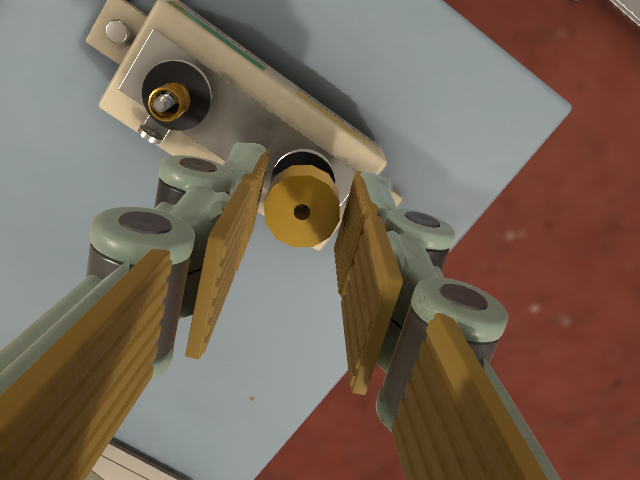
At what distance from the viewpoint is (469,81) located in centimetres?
26.4

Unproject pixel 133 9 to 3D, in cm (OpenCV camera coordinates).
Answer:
(-7.8, -9.6, 24.8)

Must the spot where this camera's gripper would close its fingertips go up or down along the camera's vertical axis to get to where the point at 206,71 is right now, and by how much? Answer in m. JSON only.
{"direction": "up", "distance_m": 0.059}

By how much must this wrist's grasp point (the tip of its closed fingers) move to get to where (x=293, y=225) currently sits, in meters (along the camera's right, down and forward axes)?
(-0.003, 0.001, 0.008)

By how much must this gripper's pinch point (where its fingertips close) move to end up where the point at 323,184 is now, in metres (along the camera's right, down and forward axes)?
(0.008, -0.013, 0.003)

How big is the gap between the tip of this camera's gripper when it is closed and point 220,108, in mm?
68

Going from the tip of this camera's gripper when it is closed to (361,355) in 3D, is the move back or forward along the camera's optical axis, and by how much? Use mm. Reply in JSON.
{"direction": "back", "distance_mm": 58}

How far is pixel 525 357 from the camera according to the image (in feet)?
4.284

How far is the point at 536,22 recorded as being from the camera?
3.453 ft

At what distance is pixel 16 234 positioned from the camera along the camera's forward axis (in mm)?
291

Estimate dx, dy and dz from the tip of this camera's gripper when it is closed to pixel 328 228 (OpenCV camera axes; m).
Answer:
(0.009, 0.002, 0.009)

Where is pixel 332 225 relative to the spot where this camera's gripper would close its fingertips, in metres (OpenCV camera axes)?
(0.011, 0.001, 0.008)

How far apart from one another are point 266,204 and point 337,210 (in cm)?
2.5

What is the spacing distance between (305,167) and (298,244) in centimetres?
2.7

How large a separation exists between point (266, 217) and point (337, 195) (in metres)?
0.026

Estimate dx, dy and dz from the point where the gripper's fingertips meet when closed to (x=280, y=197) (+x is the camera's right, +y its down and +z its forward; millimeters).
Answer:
(-7, -8, 4)

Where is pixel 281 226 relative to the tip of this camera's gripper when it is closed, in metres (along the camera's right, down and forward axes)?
(-0.007, 0.001, 0.008)

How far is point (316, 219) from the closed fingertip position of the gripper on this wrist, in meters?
0.009

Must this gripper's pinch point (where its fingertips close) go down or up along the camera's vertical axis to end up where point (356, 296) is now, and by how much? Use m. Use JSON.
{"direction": "down", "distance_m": 0.021}

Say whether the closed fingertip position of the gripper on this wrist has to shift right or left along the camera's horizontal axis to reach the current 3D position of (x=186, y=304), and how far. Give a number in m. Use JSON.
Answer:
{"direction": "left", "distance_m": 0.027}
